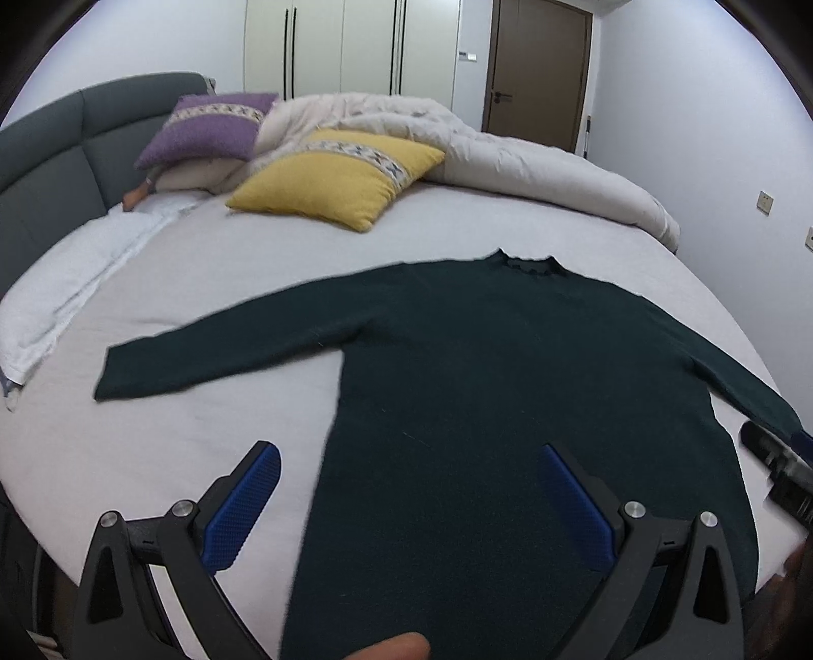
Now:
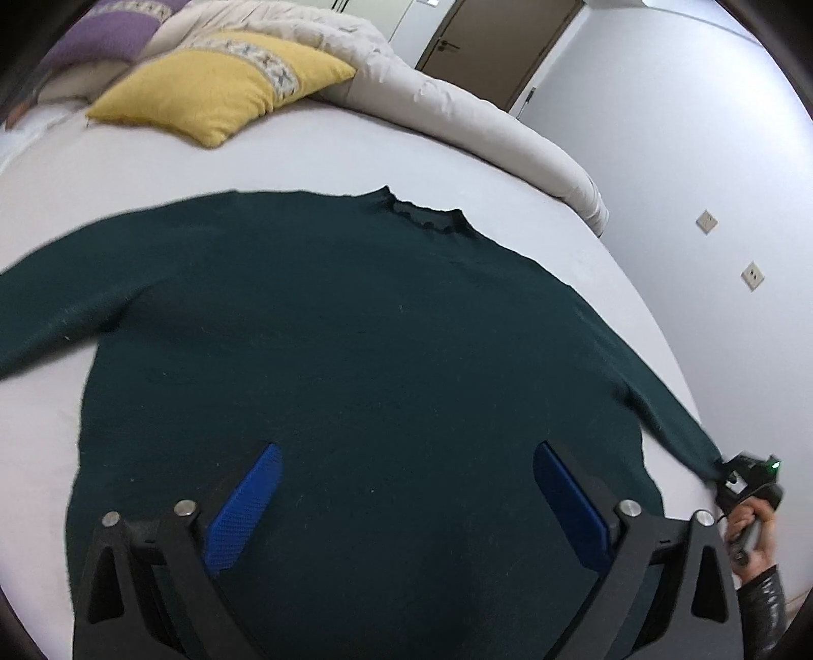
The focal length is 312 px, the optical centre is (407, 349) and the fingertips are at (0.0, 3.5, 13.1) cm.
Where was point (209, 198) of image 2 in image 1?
[388, 268]
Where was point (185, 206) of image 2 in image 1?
[373, 273]
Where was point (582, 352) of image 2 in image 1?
[652, 340]
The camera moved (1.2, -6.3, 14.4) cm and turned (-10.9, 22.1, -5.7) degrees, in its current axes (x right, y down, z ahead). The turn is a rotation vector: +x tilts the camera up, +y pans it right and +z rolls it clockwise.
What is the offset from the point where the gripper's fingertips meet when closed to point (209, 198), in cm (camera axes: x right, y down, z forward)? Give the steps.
In image 1: (388, 268)
Lens distortion: too large to triangulate
Estimated depth ≈ 21.3 cm
Right of the camera ≈ -17.6 cm
Down from the camera ≈ -13.4 cm
From the fingertips = (right, down, depth) − fingertips = (-17.6, -13.4, 21.3) − (0.0, 3.5, 13.1) = (-17.6, -16.9, 8.2) cm
Would closing now pinch that exact spot? no
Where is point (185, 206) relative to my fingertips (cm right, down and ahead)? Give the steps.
In image 1: (373, 273)
Lens distortion: too large to triangulate
Estimated depth ≈ 19.9 cm
Right of the camera ≈ -19.2 cm
Down from the camera ≈ -12.4 cm
From the fingertips = (right, down, depth) − fingertips = (-19.2, -12.4, 19.9) − (0.0, 3.5, 13.1) = (-19.2, -15.9, 6.8) cm
Would closing now pinch that exact spot? no
